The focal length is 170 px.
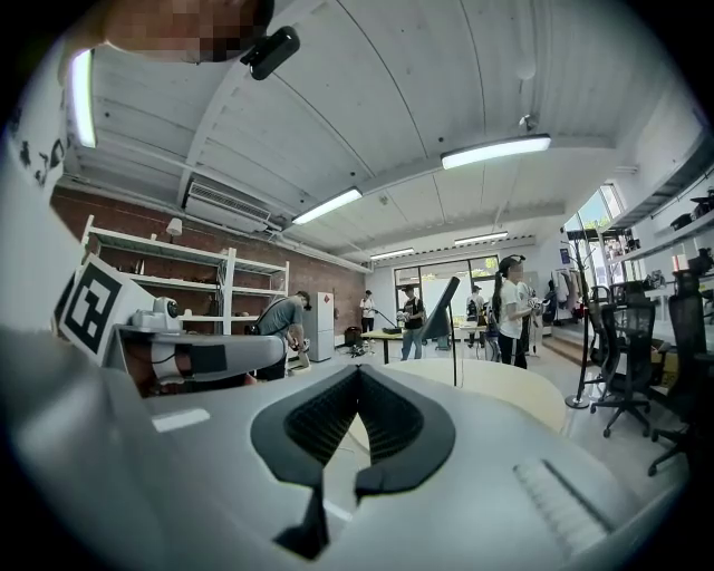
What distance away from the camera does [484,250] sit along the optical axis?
11.845 feet

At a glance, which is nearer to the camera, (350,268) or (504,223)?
(504,223)

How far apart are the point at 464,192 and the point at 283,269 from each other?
2791mm

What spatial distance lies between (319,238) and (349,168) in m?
1.894

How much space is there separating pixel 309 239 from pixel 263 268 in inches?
53.45

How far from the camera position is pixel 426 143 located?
1248mm

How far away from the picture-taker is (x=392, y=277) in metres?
4.643

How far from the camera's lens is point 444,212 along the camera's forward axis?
244.4cm

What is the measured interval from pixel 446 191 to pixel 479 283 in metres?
2.921

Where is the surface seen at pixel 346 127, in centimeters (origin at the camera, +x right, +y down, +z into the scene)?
(-12.0, -132.5, 111.8)

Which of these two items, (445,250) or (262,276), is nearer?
(262,276)

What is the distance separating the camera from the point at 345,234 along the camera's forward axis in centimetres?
329.5

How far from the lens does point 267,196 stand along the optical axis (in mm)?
1892

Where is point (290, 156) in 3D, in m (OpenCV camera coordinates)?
(-0.693, -1.271, 1.370)

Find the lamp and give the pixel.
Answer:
(445, 309)

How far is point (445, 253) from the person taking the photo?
4.149 m

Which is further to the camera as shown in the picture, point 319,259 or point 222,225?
point 319,259

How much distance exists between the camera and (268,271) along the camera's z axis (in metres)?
2.520
